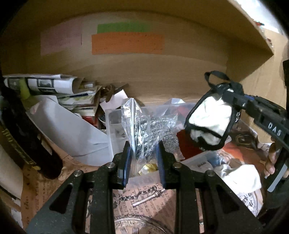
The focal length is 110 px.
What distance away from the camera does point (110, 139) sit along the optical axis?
6.74 inches

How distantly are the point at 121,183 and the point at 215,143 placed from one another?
0.512ft

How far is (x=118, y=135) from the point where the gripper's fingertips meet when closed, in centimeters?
15.8

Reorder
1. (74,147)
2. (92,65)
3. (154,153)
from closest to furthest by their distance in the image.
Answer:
1. (154,153)
2. (74,147)
3. (92,65)

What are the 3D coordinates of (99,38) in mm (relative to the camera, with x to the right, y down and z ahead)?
(-119, -207, 221)

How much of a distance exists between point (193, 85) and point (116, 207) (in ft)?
1.439

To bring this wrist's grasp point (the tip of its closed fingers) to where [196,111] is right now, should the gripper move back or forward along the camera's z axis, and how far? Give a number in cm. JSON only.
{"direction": "forward", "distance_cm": 5.1}

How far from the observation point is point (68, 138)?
0.188 meters

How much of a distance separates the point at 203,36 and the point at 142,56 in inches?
9.19

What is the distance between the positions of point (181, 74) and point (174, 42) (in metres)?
0.114

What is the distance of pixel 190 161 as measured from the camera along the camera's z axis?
0.157 m

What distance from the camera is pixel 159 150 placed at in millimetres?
100

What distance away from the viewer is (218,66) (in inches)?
13.69

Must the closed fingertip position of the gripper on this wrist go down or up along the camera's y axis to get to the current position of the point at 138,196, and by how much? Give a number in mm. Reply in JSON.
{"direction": "down", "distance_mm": 111}

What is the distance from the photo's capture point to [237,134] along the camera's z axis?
308mm

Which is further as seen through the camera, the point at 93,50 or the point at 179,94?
the point at 179,94

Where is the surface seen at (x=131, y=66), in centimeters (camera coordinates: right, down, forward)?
(-3.7, -14.4, 29.6)

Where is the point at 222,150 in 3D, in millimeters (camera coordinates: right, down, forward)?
(225, 98, 252)

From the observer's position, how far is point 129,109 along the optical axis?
0.113 m

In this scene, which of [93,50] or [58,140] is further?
[93,50]

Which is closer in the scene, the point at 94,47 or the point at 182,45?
the point at 94,47

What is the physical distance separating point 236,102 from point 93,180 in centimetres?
18.3

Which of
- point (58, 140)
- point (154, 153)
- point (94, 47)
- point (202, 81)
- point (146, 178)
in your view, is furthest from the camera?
point (202, 81)

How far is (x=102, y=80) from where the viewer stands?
29.6 cm

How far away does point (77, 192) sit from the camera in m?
0.045

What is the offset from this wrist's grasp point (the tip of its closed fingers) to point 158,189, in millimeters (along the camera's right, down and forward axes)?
(26, 104, 45)

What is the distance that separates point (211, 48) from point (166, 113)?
30.0cm
